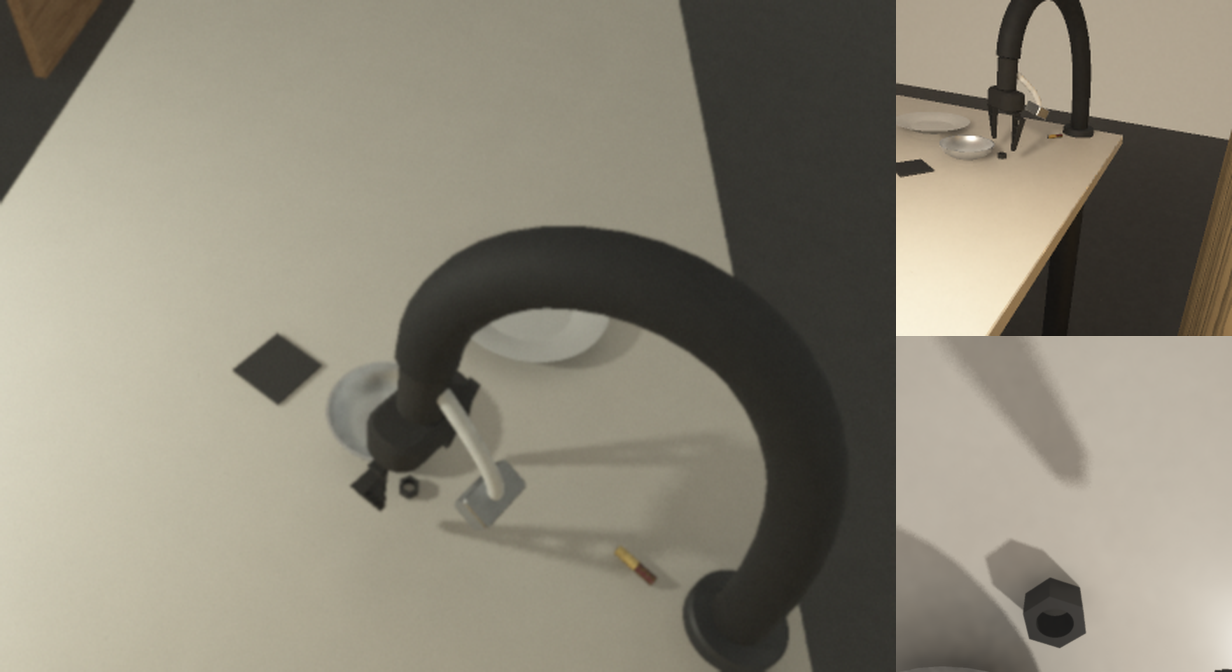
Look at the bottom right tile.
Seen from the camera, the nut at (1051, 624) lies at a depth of 115 mm.
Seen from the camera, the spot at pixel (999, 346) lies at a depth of 83 mm.
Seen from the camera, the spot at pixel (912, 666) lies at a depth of 129 mm.
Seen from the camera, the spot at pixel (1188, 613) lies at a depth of 120 mm.
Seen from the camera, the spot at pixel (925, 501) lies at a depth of 100 mm.
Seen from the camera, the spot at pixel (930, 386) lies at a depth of 86 mm.
